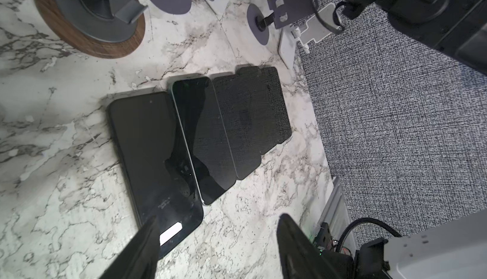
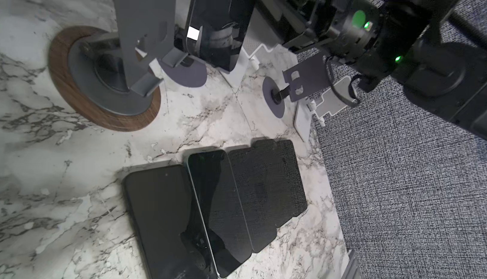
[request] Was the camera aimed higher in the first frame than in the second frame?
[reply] no
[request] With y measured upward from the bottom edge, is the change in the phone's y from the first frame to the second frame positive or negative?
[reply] negative
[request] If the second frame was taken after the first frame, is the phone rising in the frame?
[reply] no
